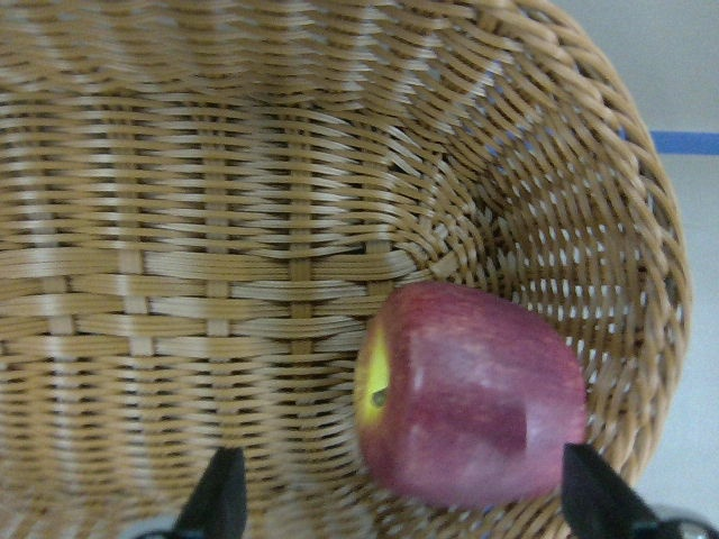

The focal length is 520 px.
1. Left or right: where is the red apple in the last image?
Right
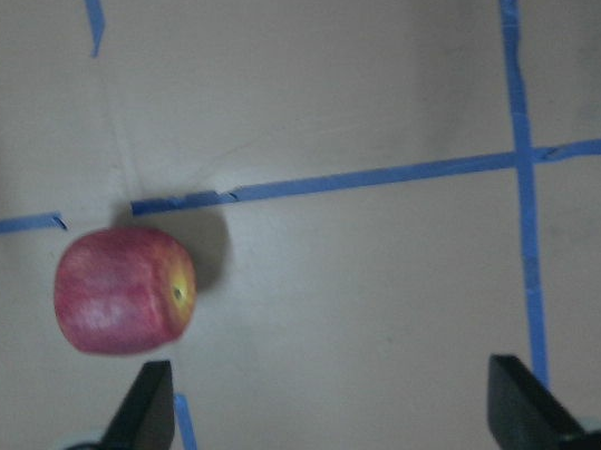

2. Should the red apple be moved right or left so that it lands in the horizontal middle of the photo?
Right
